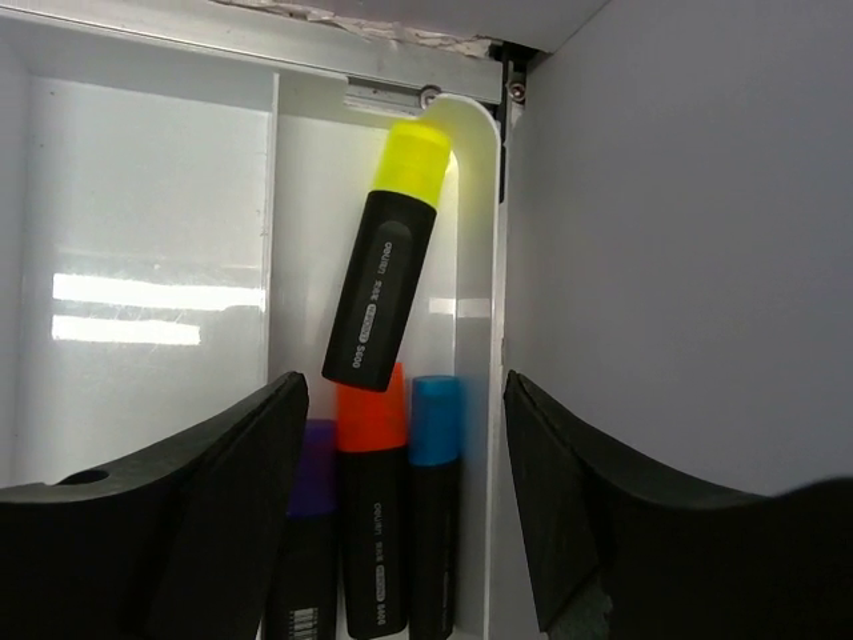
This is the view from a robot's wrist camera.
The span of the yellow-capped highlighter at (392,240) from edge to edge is 0.025 m.
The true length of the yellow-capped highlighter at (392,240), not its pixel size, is 0.104 m.
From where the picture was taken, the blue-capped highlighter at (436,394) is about 0.202 m away.
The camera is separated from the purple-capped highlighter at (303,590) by 0.188 m.
